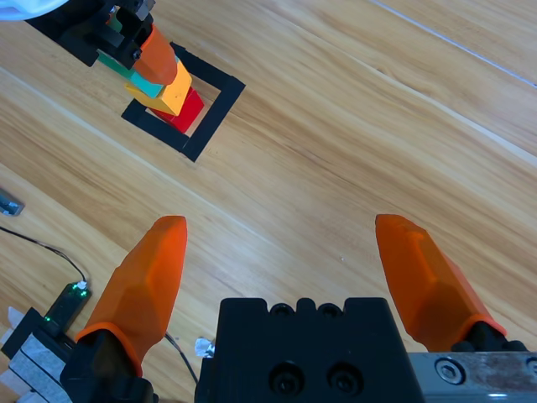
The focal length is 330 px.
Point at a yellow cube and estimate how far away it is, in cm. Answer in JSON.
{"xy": [170, 98], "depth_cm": 29.3}
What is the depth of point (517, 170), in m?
0.331
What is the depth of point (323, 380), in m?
0.065
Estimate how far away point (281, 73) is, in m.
0.358
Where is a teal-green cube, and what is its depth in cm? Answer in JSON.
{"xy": [152, 90], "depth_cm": 26.1}
